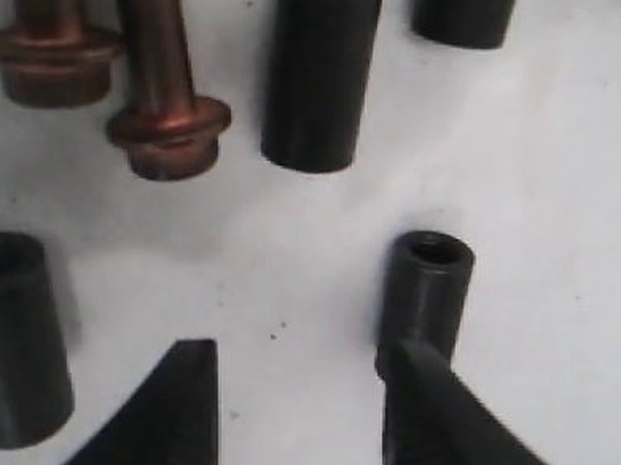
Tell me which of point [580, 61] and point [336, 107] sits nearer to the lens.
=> Point [336, 107] is the nearer one.
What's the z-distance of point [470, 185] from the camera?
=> That's 6.9in.
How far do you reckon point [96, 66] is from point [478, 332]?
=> Just about 5.0in.
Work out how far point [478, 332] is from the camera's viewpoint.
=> Estimated at 8.0in.
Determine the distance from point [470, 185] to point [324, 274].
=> Just about 1.5in.
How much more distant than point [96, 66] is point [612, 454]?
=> Just about 5.9in.
